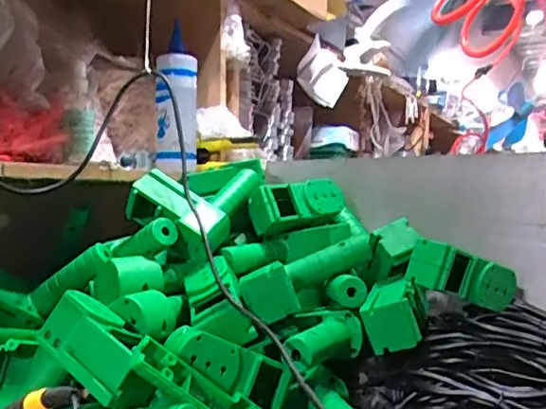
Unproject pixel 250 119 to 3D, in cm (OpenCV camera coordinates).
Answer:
(-4.3, -16.2, 108.1)

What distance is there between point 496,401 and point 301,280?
0.755 ft

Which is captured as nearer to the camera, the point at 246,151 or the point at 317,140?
the point at 246,151

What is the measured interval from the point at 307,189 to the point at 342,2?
2.740ft

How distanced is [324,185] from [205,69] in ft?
0.928

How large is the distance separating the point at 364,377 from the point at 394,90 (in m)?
1.431

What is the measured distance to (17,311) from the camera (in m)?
0.630

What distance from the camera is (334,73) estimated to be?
1243 millimetres

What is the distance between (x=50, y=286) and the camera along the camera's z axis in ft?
2.111

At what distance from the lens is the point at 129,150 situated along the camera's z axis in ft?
2.825

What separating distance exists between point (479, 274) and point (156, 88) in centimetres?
52.7

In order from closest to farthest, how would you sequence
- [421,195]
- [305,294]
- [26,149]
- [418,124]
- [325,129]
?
[26,149]
[305,294]
[421,195]
[325,129]
[418,124]

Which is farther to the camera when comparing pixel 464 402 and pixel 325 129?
pixel 325 129

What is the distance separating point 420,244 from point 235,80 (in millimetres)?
452

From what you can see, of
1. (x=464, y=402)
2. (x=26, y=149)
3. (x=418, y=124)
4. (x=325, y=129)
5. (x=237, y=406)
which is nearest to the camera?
(x=237, y=406)

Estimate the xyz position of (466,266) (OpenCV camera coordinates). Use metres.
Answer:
(0.220, 0.070, 0.642)

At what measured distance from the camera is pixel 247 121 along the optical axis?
3.529ft

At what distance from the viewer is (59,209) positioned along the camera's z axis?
744 mm

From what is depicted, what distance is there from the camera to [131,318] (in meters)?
0.532

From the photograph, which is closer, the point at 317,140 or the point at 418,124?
the point at 317,140

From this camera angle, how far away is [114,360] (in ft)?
1.489

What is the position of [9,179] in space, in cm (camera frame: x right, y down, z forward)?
(-26.3, -2.5, 56.5)

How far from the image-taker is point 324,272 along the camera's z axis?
0.642 m
